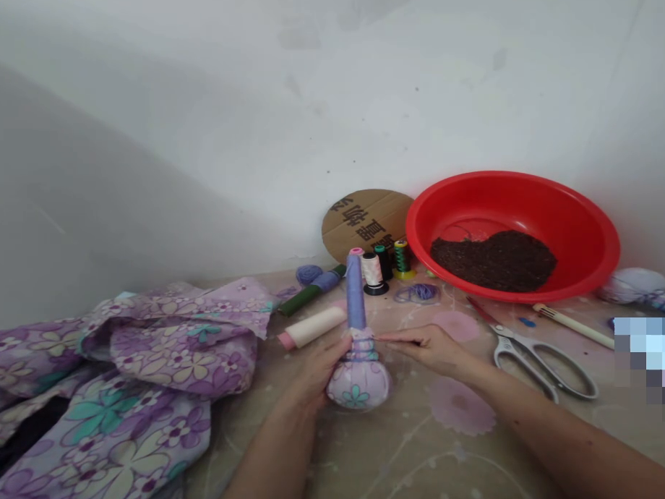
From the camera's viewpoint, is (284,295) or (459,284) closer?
(459,284)

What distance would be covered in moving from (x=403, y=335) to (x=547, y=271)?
0.408m

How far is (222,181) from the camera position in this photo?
24.39 inches

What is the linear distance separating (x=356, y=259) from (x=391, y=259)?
0.637ft

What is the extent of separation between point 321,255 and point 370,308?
282mm

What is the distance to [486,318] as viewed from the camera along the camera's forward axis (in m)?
0.379

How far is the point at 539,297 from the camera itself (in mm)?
345

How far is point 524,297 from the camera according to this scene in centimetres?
34.9

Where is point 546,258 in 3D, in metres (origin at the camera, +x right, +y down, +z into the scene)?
(0.490, 0.028, 0.453)

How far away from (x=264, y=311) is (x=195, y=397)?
17.7 cm

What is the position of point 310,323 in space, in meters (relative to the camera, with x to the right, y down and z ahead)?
(-0.038, 0.176, 0.417)

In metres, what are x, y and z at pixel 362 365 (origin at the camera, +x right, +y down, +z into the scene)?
(0.037, 0.192, 0.280)

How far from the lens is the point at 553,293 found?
0.341m

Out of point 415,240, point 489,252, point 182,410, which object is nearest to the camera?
point 182,410

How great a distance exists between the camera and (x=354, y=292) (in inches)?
14.39

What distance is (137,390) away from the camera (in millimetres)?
323

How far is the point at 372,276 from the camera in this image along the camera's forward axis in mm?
502

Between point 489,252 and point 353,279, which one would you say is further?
point 489,252

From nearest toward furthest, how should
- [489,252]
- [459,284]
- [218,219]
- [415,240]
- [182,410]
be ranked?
[182,410], [459,284], [415,240], [489,252], [218,219]

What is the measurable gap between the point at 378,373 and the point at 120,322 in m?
0.401

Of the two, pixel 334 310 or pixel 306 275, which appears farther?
pixel 306 275

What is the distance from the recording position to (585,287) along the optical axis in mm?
341

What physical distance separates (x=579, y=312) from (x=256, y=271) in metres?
0.738
